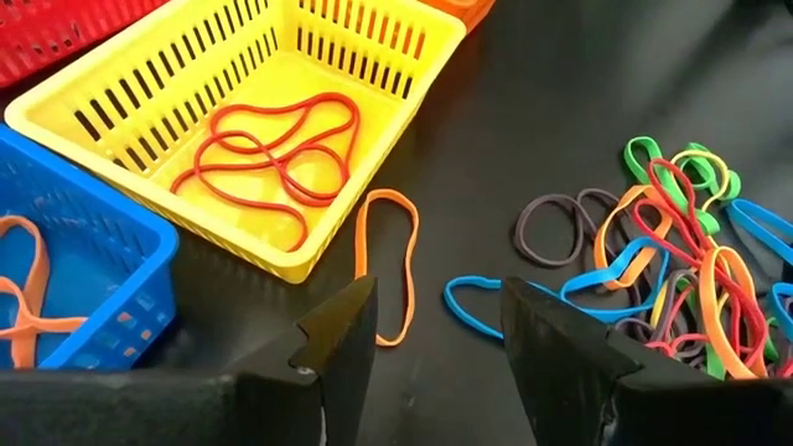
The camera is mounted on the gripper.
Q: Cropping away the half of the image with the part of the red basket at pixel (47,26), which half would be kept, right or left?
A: right
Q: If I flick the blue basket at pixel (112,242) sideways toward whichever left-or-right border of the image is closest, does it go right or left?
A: left
